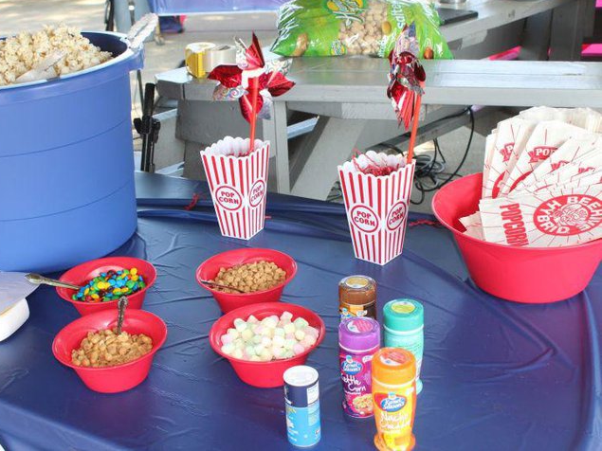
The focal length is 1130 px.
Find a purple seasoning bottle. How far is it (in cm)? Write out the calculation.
Location: (357, 364)
Opposite edges: (356, 417), (358, 316)
Apparent size = √((358 − 356)² + (417 − 316)²) = 101 px
Actual size ≈ 12.8 cm
Depth = focal length × actual size ÷ apparent size = 1130 × 12.8 ÷ 101 = 143.2 cm
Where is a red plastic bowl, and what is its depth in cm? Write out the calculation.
Location: (264, 368)
Opposite edges: (218, 354), (324, 324)
Apparent size = √((324 − 218)² + (354 − 324)²) = 110 px
Actual size ≈ 14.9 cm
Depth = focal length × actual size ÷ apparent size = 1130 × 14.9 ÷ 110 = 153.1 cm
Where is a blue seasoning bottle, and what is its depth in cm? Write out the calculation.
Location: (405, 329)
Opposite edges: (396, 299), (421, 390)
Apparent size = √((421 − 396)² + (390 − 299)²) = 94 px
Actual size ≈ 12.3 cm
Depth = focal length × actual size ÷ apparent size = 1130 × 12.3 ÷ 94 = 147.9 cm
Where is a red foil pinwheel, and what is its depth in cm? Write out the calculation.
Location: (407, 82)
Opposite edges: (405, 27), (409, 161)
Apparent size = √((409 − 405)² + (161 − 27)²) = 134 px
Actual size ≈ 20.3 cm
Depth = focal length × actual size ÷ apparent size = 1130 × 20.3 ÷ 134 = 171.2 cm
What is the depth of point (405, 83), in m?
1.704
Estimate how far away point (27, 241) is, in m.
1.838
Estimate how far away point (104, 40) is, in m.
2.034
